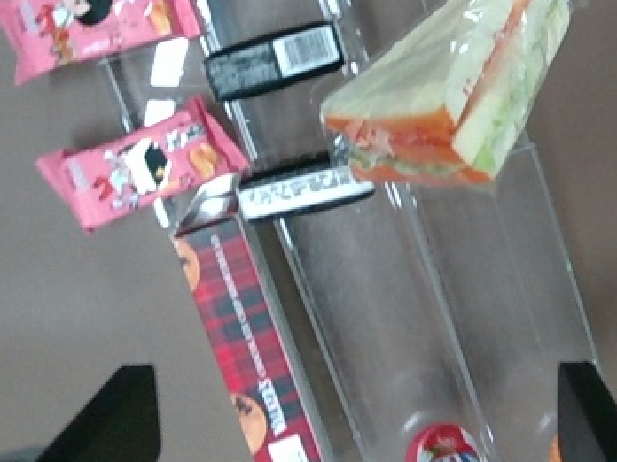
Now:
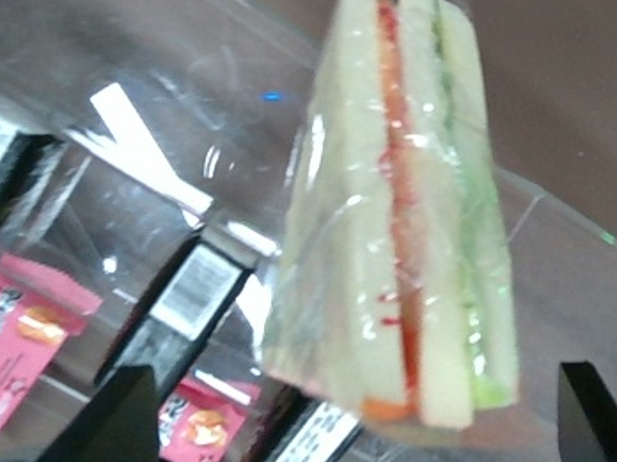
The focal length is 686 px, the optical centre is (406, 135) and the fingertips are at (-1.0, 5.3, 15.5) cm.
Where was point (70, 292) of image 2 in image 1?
[185, 10]
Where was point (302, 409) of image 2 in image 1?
[307, 167]
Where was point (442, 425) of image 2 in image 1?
[458, 154]
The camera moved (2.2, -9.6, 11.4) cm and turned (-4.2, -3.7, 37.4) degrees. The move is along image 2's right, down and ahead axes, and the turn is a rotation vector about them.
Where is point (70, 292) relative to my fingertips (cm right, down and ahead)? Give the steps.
Match in image 1: (185, 10)
Lens distortion: small
Corrected for the turn = (185, 10) rotated by (4.2, 3.7, -37.4) degrees = (183, 109)
Parallax in y = 109 - 292 = -183 px
Pixels from centre = 109 - 135 = -26 px
Depth = (focal length · move down - pixels from centre · move ahead) / parallax = (686 · (-9.6) - (-26) · 11.4) / (-183) = (-6585.6 - (-296.4)) / (-183) = -6289.2 / (-183) = 34.4 cm
Right of the camera ≈ -17.1 cm
Down from the camera ≈ 8.0 cm
Offset = (right, down, depth) - fingertips = (-17.1, 8.0, 34.4) - (-1.0, 5.3, 15.5) = (-16.1, 2.7, 18.9) cm
Is that point where the fingertips would close? no
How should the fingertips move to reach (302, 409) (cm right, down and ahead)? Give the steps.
Match in image 1: (307, 167)
Lens distortion: small
Corrected for the turn = (307, 167) rotated by (4.2, 3.7, -37.4) degrees = (373, 159)
Parallax in y = 159 - 409 = -250 px
Pixels from centre = 159 - 135 = 24 px
Depth = (focal length · move down - pixels from centre · move ahead) / parallax = (686 · (-9.6) - 24 · 11.4) / (-250) = (-6585.6 - 273.6) / (-250) = -6859.2 / (-250) = 27.4 cm
Right of the camera ≈ -4.2 cm
Down from the camera ≈ 11.1 cm
Offset = (right, down, depth) - fingertips = (-4.2, 11.1, 27.4) - (-1.0, 5.3, 15.5) = (-3.2, 5.8, 11.9) cm
Is that point where the fingertips would close? no
